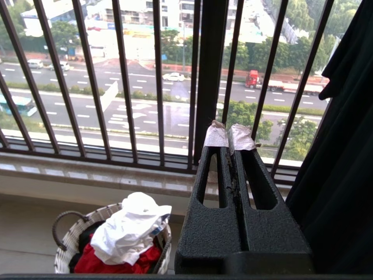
real distance the red garment at pixel (111, 264) to the laundry basket at pixel (67, 245) = 210 mm
the spot at pixel (156, 140) → the spot at pixel (170, 181) length = 216 mm
the spot at pixel (144, 165) or the laundry basket at pixel (67, 245) farther away = the spot at pixel (144, 165)
distance between the spot at pixel (126, 178) and the spot at pixel (127, 136) = 199 mm
estimated depth of the spot at pixel (126, 178) = 1238 mm
